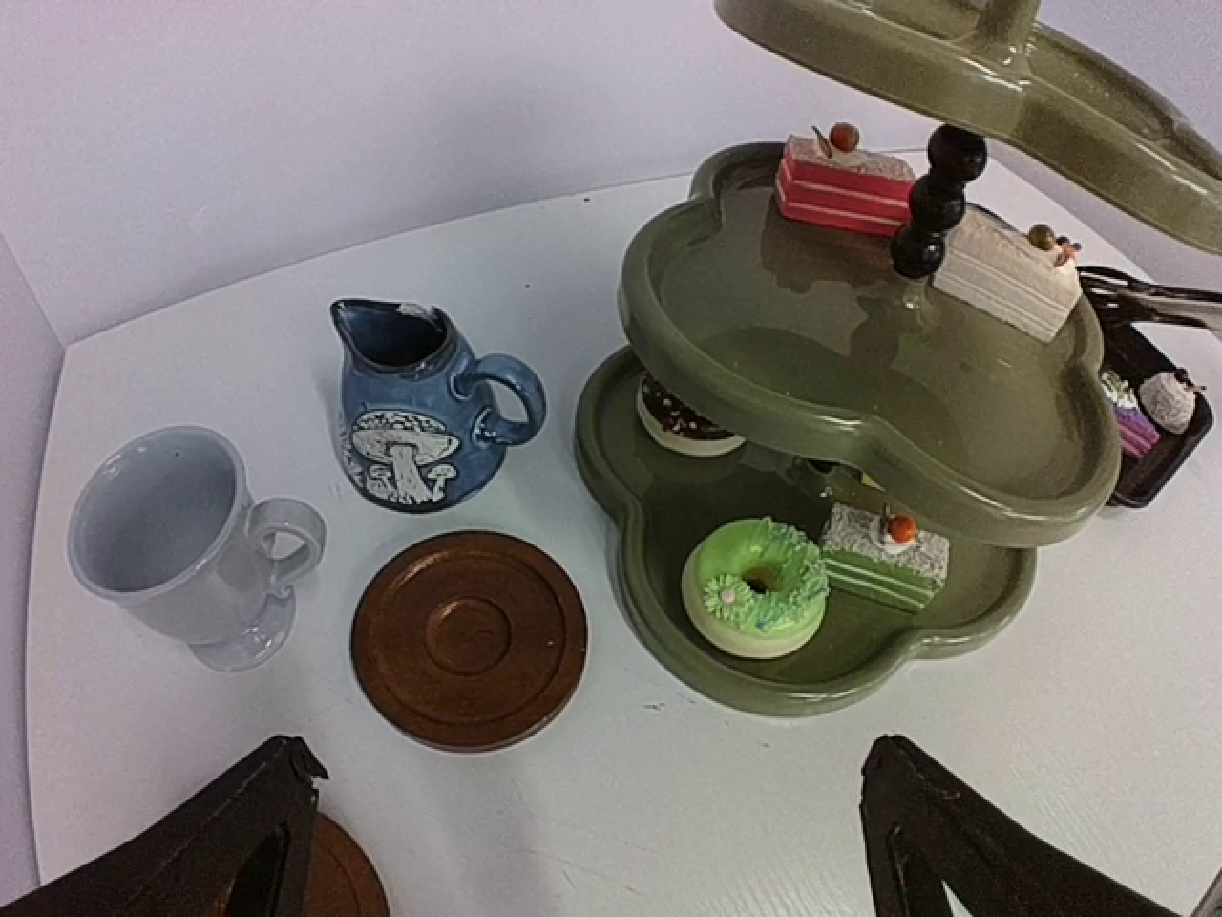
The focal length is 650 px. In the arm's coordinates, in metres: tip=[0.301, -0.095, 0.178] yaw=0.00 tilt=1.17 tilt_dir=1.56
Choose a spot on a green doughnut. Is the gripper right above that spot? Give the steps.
Green doughnut: at (757, 583)
Going straight down, the gripper lands at: (573, 868)
Error right in the picture: about 0.085 m
Error up in the picture: about 0.128 m
Picture right, in the arm's axes = (cos(yaw), sin(yaw)) = (cos(0.00), sin(0.00)) = (1.000, 0.000)
Picture up, in the arm's axes = (-sin(yaw), cos(yaw)) = (0.000, 1.000)
Move = error right * picture right + error up * picture up = 0.085 * (1.000, 0.000) + 0.128 * (0.000, 1.000) = (0.085, 0.128) m
Goal = tip + move = (0.301, -0.095) + (0.085, 0.128) = (0.386, 0.033) m
Distance to move = sqrt(0.085^2 + 0.128^2) = 0.154 m
Lined up (within 0.02 m)? 0.154 >= 0.02, so no
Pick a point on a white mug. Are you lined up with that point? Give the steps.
White mug: at (172, 535)
Going straight down, the gripper lands at: (573, 868)
Error right in the picture: about -0.191 m
Error up in the picture: about 0.118 m
Picture right, in the arm's axes = (cos(yaw), sin(yaw)) = (cos(0.00), sin(0.00)) = (1.000, 0.000)
Picture up, in the arm's axes = (-sin(yaw), cos(yaw)) = (0.000, 1.000)
Move = error right * picture right + error up * picture up = -0.191 * (1.000, 0.000) + 0.118 * (0.000, 1.000) = (-0.191, 0.118) m
Goal = tip + move = (0.301, -0.095) + (-0.191, 0.118) = (0.110, 0.023) m
Distance to move = sqrt((-0.191)^2 + 0.118^2) = 0.225 m
Lined up (within 0.02 m)? 0.225 >= 0.02, so no
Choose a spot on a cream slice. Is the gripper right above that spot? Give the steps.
Cream slice: at (1003, 272)
Going straight down, the gripper lands at: (573, 868)
Error right in the picture: about 0.181 m
Error up in the picture: about 0.193 m
Picture right, in the arm's axes = (cos(yaw), sin(yaw)) = (cos(0.00), sin(0.00)) = (1.000, 0.000)
Picture up, in the arm's axes = (-sin(yaw), cos(yaw)) = (0.000, 1.000)
Move = error right * picture right + error up * picture up = 0.181 * (1.000, 0.000) + 0.193 * (0.000, 1.000) = (0.181, 0.193) m
Goal = tip + move = (0.301, -0.095) + (0.181, 0.193) = (0.482, 0.098) m
Distance to move = sqrt(0.181^2 + 0.193^2) = 0.265 m
Lined up (within 0.02 m)? 0.265 >= 0.02, so no
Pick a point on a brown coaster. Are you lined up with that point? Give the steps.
Brown coaster: at (468, 637)
Going straight down, the gripper lands at: (573, 868)
Error right in the picture: about -0.050 m
Error up in the picture: about 0.103 m
Picture right, in the arm's axes = (cos(yaw), sin(yaw)) = (cos(0.00), sin(0.00)) = (1.000, 0.000)
Picture up, in the arm's axes = (-sin(yaw), cos(yaw)) = (0.000, 1.000)
Move = error right * picture right + error up * picture up = -0.050 * (1.000, 0.000) + 0.103 * (0.000, 1.000) = (-0.050, 0.103) m
Goal = tip + move = (0.301, -0.095) + (-0.050, 0.103) = (0.251, 0.008) m
Distance to move = sqrt((-0.050)^2 + 0.103^2) = 0.114 m
Lined up (within 0.02 m)? 0.114 >= 0.02, so no
